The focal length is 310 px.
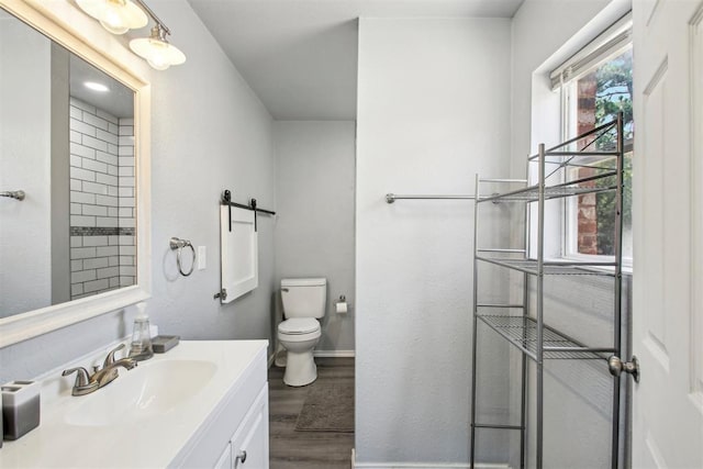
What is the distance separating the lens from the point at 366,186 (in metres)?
1.65

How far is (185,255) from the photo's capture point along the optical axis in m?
1.49

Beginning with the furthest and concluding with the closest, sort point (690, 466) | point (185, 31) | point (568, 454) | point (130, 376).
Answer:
point (185, 31), point (568, 454), point (130, 376), point (690, 466)

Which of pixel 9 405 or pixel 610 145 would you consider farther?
pixel 610 145

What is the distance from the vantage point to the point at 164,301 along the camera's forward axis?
4.37ft

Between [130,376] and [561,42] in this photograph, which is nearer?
[130,376]

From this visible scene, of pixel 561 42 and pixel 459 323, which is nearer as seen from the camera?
pixel 561 42

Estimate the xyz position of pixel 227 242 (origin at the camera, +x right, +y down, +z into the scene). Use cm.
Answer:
(-78, 5, 196)

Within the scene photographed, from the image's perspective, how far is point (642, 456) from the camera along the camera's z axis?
25.5 inches

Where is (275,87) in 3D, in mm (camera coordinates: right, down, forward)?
(-602, -1160, 2439)

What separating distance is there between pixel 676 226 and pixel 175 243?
1602mm

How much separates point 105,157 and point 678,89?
149 cm

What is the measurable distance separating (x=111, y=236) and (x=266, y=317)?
1934mm

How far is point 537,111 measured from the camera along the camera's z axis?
4.79 feet

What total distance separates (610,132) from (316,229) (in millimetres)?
2442

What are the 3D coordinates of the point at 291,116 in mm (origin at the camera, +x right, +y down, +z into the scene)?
(-591, -1160, 3055)

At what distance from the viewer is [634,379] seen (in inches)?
27.4

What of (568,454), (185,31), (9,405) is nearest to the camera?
(9,405)

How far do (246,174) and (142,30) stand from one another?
119 cm

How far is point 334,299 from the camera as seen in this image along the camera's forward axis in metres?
3.15

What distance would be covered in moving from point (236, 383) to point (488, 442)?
4.72 feet

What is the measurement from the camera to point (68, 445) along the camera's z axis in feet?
2.16

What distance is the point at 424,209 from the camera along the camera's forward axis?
5.41ft
